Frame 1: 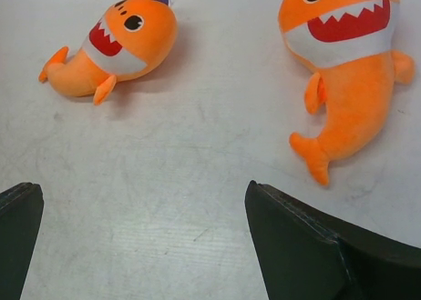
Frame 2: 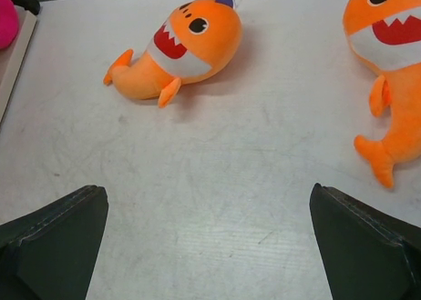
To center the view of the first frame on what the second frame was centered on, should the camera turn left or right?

left

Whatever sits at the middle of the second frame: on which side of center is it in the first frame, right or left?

left

